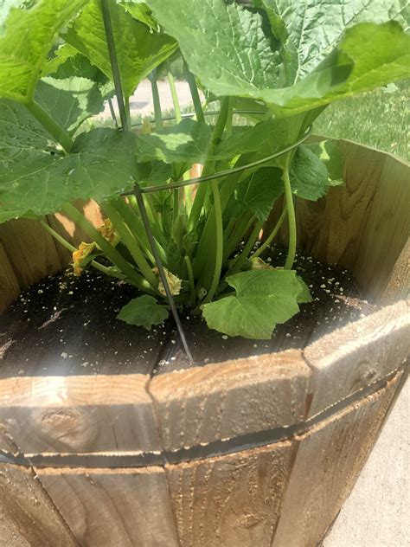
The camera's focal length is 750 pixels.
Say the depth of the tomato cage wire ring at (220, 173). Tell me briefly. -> Looks like 93.6 cm.
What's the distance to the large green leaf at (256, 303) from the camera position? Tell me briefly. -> Looks like 101.1 cm.
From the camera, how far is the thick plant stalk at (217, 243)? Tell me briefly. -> Depth: 105.0 cm.
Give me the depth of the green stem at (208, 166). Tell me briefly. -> Estimated at 101.3 cm.
